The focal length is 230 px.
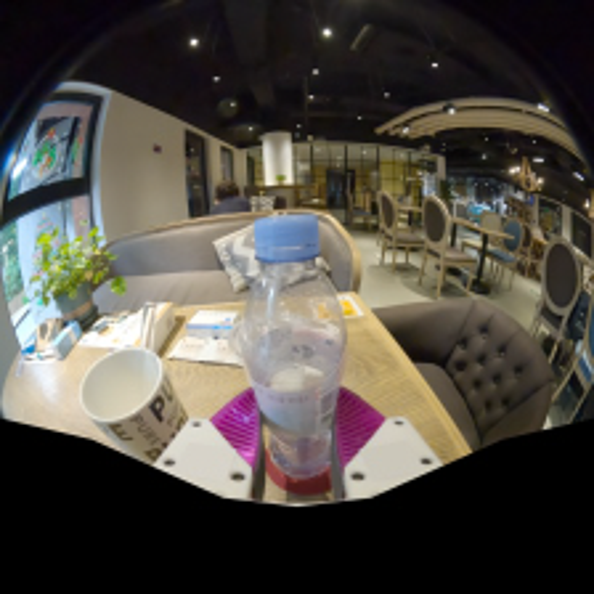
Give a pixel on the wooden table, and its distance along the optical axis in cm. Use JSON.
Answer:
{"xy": [399, 372], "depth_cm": 31.0}

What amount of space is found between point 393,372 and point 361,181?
6270 millimetres

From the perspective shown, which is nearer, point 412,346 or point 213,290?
point 412,346

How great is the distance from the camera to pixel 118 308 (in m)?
0.912

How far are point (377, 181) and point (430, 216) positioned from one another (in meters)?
4.343

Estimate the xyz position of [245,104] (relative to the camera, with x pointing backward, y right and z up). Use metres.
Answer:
(-3.293, -1.056, 3.794)

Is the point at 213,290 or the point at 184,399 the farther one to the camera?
the point at 213,290

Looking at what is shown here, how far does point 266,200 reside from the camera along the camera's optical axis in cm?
346.1

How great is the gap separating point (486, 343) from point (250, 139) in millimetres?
6264

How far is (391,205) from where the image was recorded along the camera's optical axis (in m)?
2.378

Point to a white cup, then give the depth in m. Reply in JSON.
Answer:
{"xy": [133, 399], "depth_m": 0.165}

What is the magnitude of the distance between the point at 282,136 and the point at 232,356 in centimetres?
517.8

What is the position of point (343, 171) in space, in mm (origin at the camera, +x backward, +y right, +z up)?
(-5398, 1183, 3285)

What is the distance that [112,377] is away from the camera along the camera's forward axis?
151 millimetres

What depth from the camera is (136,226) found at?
1854mm

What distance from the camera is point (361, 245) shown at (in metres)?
4.007

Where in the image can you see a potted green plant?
(72, 266)

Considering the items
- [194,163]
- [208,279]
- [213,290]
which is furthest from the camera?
[194,163]

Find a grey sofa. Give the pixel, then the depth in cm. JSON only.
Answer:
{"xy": [478, 340], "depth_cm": 52.4}

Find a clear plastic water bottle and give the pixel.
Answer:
(293, 340)

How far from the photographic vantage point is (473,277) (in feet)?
7.646

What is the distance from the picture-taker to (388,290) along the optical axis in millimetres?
2270
